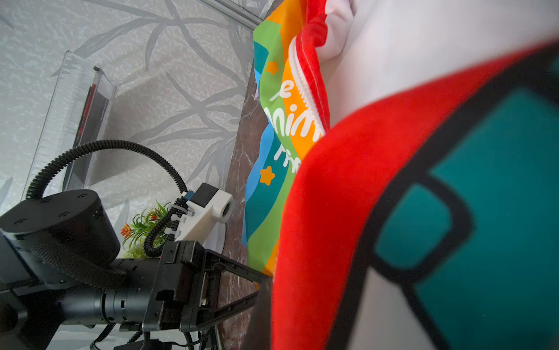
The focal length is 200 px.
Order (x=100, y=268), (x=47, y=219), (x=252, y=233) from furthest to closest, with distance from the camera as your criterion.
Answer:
(x=252, y=233) → (x=100, y=268) → (x=47, y=219)

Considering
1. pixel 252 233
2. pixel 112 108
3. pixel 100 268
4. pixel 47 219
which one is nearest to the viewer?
pixel 47 219

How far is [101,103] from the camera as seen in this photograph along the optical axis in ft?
1.517

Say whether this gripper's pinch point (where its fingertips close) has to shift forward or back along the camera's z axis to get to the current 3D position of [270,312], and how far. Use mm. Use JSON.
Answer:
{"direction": "back", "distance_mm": 26}

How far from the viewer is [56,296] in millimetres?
180

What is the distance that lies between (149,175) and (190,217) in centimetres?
42.0

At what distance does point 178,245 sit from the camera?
7.21 inches

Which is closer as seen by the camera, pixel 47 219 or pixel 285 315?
pixel 285 315

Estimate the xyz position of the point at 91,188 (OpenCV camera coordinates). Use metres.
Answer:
(-0.474, 0.029, 0.515)

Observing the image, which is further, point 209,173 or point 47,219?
point 209,173

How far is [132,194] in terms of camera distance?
0.550 meters

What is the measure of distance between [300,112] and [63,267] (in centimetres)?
21.9

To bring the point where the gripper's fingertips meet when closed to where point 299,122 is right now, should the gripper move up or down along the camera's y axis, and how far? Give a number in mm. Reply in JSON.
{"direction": "up", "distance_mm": 90}

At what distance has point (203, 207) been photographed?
237 mm

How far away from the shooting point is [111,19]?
506 mm

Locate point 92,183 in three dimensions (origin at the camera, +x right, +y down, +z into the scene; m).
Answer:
(-0.471, 0.016, 0.513)

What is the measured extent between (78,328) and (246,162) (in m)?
0.604

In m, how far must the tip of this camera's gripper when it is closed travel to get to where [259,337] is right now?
0.036

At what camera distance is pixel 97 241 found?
17.2 cm

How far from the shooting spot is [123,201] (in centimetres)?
54.3

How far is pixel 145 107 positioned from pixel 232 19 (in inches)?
14.55

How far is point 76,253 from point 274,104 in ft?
0.678

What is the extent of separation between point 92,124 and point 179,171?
21.7 centimetres

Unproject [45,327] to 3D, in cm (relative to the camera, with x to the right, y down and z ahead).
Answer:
(-20.5, 12.7, 17.7)

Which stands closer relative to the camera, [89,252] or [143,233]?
[89,252]

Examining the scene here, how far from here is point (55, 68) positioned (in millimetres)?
473

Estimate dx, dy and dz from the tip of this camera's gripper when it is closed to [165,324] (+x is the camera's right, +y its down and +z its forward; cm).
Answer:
(-8.5, 6.1, 6.4)
